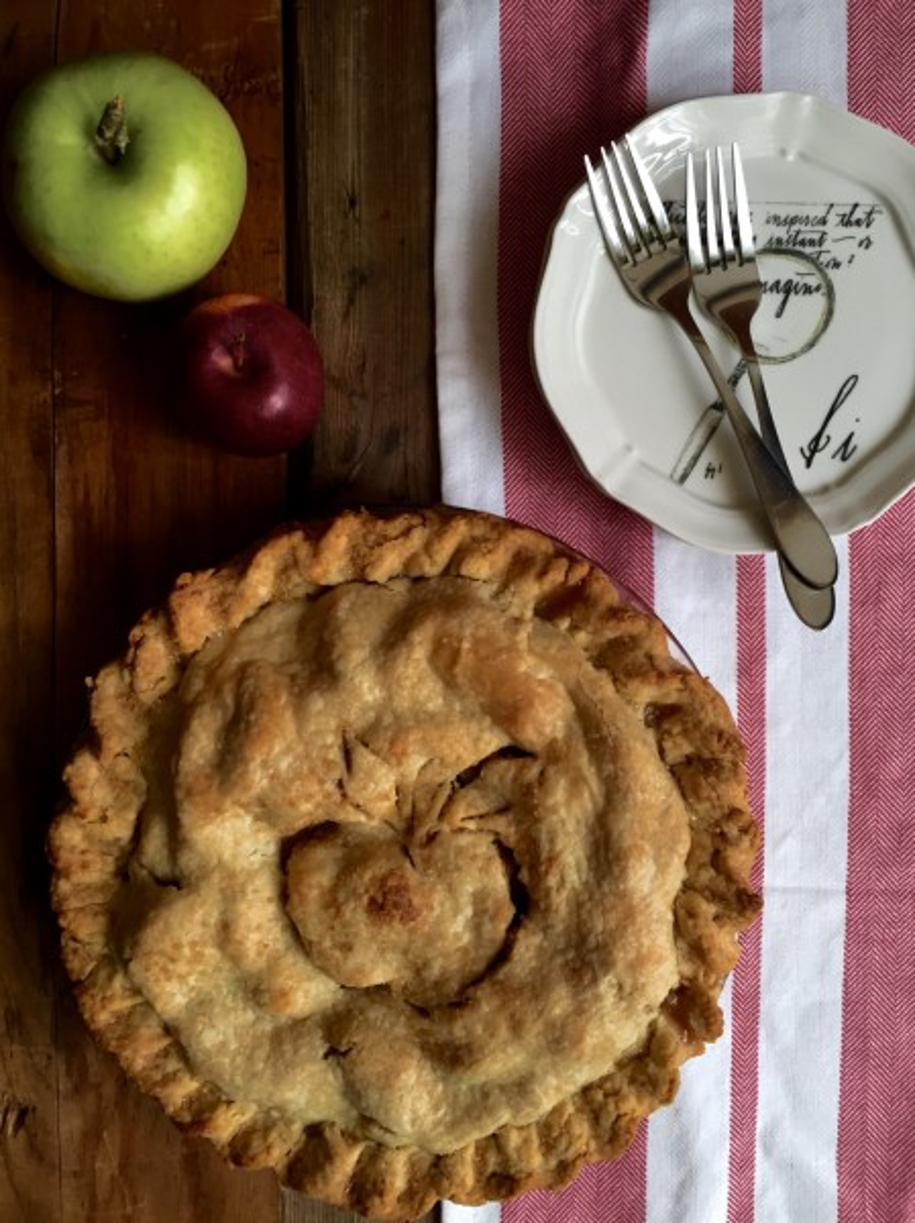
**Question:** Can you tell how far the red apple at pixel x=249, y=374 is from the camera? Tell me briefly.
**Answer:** 27.0 inches or so.

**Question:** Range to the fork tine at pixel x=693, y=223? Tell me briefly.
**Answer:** Estimated at 28.0 inches.

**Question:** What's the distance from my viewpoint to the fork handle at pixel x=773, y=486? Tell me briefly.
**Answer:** Estimated at 27.9 inches.

